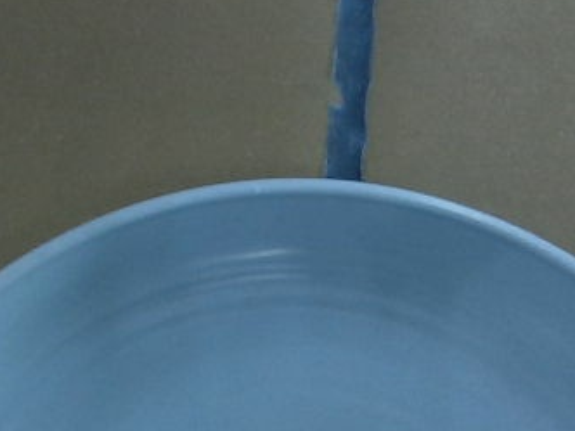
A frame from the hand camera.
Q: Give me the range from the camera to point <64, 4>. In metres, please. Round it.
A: 0.20 m.
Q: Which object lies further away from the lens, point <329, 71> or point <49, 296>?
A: Point <329, 71>.
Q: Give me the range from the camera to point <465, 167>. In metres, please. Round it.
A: 0.20 m.
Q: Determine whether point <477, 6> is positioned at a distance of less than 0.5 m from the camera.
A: Yes.
